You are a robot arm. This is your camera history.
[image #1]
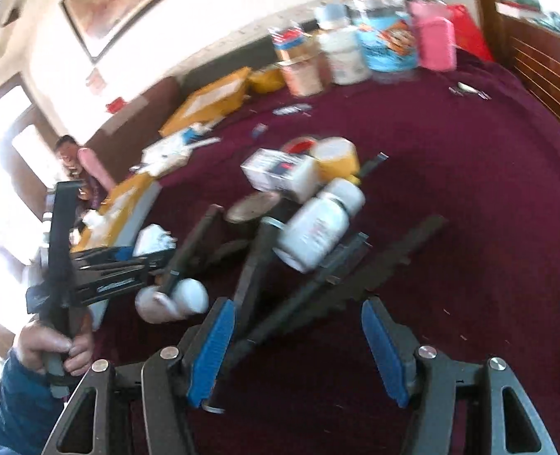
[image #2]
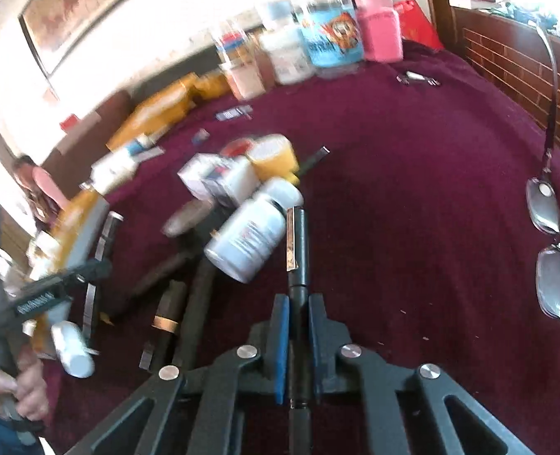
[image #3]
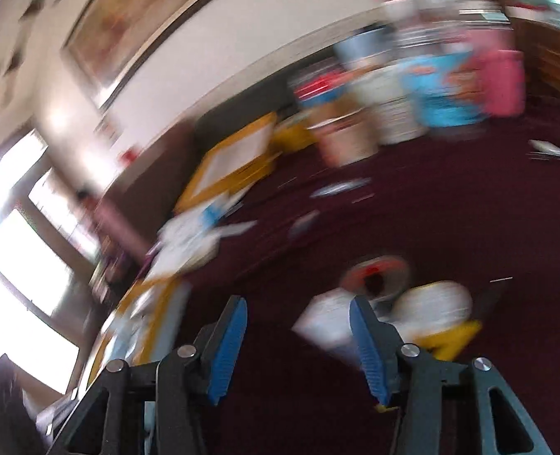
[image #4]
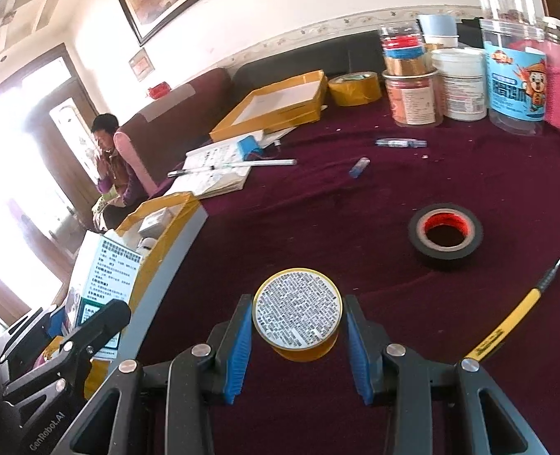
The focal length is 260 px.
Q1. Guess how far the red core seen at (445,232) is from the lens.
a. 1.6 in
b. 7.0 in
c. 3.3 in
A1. b

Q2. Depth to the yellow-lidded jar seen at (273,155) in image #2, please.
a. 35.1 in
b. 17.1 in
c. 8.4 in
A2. c

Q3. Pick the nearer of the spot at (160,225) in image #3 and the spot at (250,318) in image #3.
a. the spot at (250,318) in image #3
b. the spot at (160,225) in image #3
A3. a

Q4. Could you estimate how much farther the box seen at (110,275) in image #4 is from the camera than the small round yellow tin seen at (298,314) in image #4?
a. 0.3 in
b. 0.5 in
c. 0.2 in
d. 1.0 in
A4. d

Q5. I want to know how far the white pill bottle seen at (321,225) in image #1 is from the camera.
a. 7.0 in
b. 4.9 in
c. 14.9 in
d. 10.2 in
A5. a

